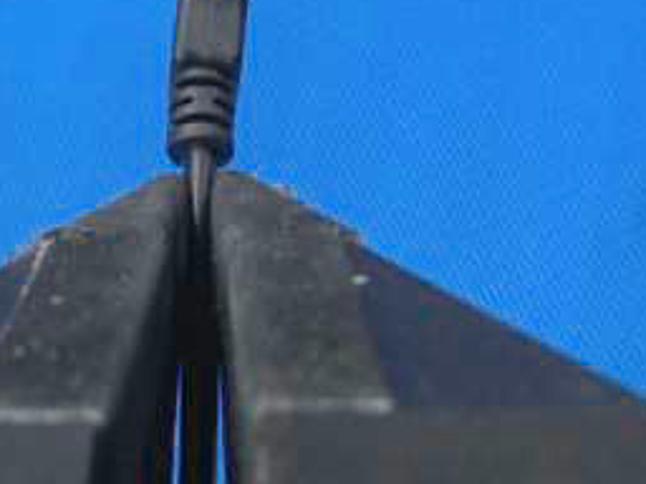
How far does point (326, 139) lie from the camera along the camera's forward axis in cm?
27.9

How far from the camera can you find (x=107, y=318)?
0.113 m

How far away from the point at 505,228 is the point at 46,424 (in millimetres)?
184

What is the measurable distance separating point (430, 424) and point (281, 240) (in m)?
0.039

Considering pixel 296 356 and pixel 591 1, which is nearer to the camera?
pixel 296 356

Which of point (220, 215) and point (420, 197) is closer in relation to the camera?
point (220, 215)

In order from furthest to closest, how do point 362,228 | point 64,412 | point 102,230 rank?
point 362,228
point 102,230
point 64,412

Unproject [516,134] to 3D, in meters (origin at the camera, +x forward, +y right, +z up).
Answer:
(0.281, 0.033, 0.018)

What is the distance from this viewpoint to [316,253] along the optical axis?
0.417 feet

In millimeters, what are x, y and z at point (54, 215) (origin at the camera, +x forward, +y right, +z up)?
(270, -44, 4)

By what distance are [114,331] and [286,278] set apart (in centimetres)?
1.6

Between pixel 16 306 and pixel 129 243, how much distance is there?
18 mm

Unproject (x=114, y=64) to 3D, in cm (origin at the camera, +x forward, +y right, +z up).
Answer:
(28.3, -3.6, 3.1)

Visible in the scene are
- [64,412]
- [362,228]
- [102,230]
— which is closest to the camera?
[64,412]

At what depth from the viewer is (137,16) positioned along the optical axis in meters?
0.287

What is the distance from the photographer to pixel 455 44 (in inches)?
11.34

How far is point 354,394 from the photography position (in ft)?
0.323

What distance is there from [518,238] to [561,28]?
42mm

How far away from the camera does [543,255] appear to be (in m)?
0.271

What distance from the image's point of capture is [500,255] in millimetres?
271

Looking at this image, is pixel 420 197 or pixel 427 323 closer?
pixel 427 323

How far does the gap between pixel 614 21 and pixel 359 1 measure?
4.5 centimetres

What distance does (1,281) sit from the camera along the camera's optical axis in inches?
4.77
